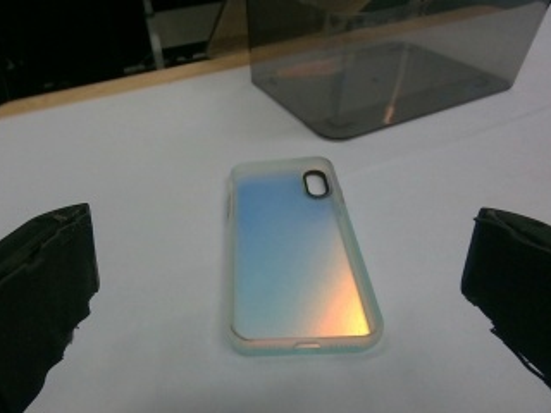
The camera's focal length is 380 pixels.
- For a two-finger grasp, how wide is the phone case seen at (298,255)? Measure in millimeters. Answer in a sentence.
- The phone case seen at (298,255) measures 79 mm across.
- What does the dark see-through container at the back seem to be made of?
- Tinted clear plastic
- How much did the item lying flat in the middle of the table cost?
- The photo doesn't show its price, so I can't tell.
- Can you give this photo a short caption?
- Iridescent phone case on a white table
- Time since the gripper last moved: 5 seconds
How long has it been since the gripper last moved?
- It has been 5 seconds since the gripper last moved.
